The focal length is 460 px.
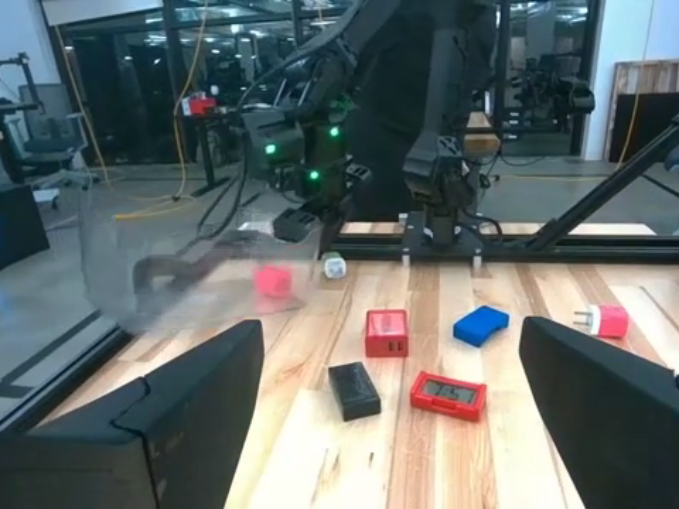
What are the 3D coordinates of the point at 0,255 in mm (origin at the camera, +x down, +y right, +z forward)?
(6, -2365, 3261)

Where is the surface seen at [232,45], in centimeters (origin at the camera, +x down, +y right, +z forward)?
(-203.3, -103.7, 450.5)

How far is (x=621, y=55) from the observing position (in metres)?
4.114

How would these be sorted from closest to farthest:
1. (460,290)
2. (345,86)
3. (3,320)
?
1. (345,86)
2. (460,290)
3. (3,320)

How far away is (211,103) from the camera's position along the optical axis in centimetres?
471.6

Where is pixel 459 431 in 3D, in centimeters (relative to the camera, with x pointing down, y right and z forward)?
(15.1, 10.2, 38.2)

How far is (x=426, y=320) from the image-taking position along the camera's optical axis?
55.5 cm

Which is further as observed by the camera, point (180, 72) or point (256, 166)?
point (180, 72)

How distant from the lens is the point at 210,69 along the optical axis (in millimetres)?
4602

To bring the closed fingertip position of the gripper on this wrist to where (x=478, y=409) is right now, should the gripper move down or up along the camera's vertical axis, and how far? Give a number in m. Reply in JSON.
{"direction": "down", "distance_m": 0.113}

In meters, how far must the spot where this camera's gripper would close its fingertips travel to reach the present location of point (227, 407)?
0.044

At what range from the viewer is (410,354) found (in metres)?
0.494

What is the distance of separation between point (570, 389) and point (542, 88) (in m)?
2.180

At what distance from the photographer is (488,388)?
0.431 m

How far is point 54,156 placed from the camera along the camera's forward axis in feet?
14.301

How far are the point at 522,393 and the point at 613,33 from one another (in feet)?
15.901

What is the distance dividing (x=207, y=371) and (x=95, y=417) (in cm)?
1.8

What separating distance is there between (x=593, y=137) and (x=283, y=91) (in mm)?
4756

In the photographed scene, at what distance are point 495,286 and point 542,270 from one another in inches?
3.54

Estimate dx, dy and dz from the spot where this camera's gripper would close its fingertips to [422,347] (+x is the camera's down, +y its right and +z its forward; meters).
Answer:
(0.083, 0.078, 0.395)

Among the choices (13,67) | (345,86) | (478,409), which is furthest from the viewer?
(13,67)

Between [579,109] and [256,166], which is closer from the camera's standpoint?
[256,166]

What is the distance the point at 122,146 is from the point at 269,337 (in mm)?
5092

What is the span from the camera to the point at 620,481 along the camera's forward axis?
0.071m

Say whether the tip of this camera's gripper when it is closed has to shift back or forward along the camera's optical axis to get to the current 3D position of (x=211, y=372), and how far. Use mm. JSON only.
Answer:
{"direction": "back", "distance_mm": 32}

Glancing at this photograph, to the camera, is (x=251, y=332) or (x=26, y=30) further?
(x=26, y=30)

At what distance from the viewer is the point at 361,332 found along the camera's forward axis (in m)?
0.539
